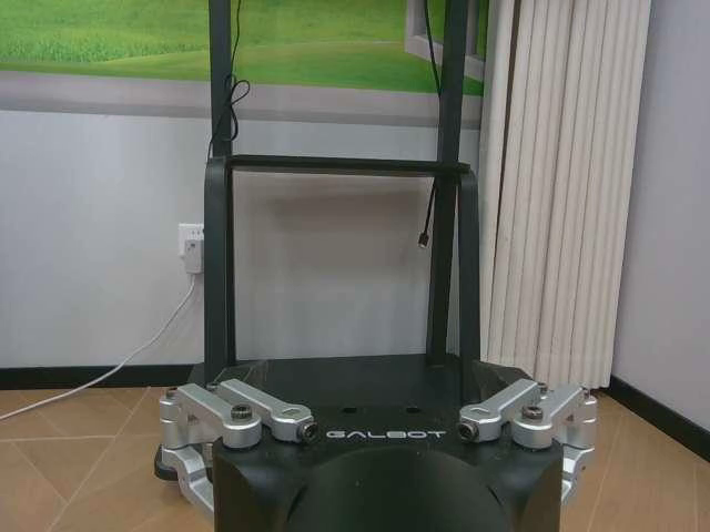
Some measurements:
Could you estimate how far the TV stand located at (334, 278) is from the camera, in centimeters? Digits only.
116.4
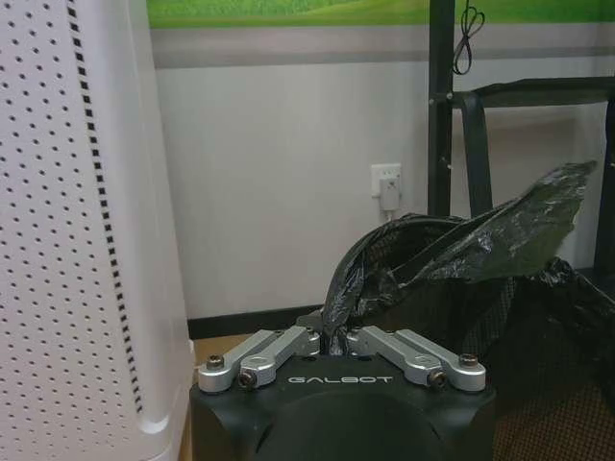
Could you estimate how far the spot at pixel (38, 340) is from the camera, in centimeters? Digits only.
43.6
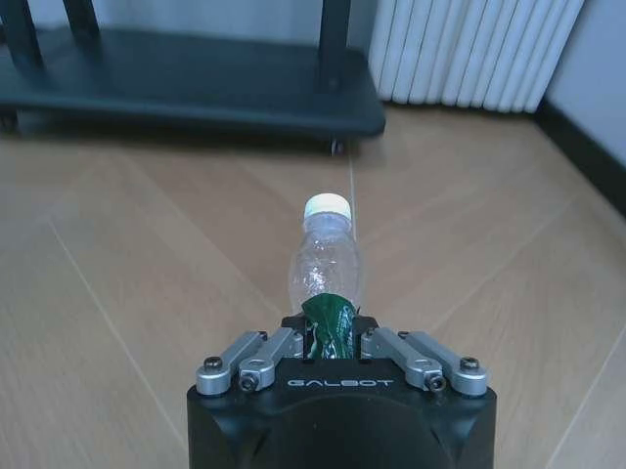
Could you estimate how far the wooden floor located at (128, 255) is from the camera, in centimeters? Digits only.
45.6
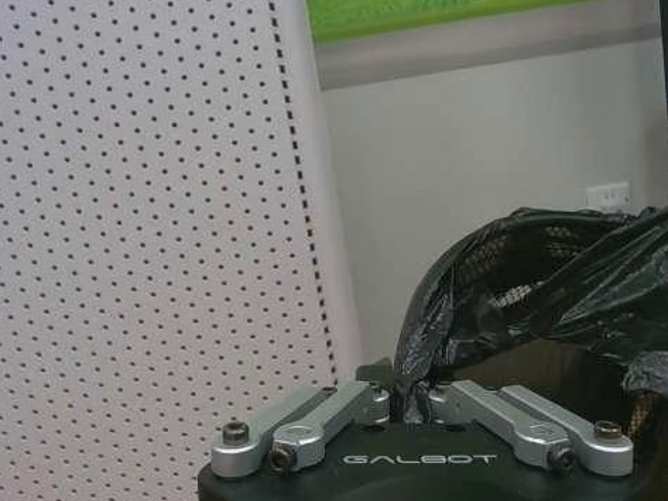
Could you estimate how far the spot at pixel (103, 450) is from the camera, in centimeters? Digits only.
56.9
